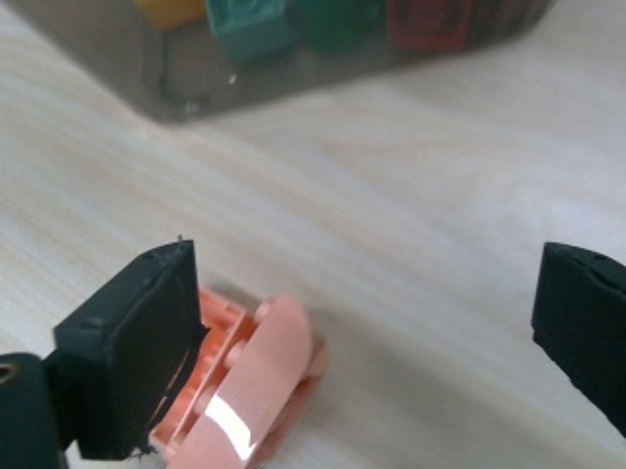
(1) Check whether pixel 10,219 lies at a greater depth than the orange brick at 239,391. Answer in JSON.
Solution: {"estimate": true}
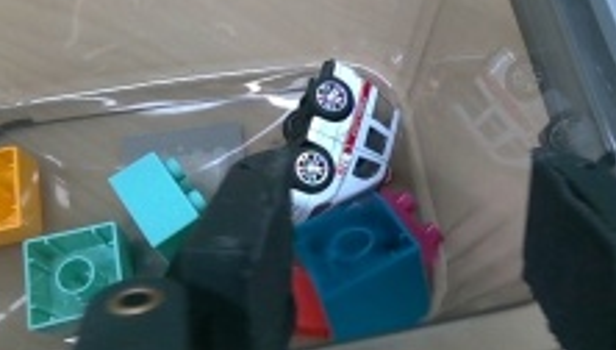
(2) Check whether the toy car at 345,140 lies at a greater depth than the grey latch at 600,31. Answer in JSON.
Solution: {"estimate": true}
